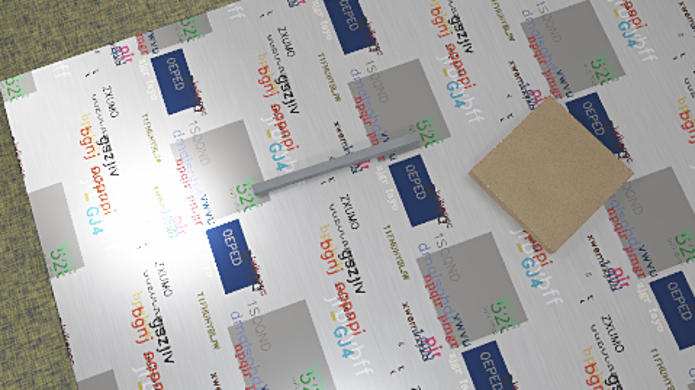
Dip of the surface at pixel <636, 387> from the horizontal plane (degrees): 0
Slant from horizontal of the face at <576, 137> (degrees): 0
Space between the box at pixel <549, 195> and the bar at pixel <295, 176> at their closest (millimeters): 73
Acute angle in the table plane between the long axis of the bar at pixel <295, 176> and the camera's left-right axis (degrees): 19
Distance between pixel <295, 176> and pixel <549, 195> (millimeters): 312
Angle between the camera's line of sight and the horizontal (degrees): 79
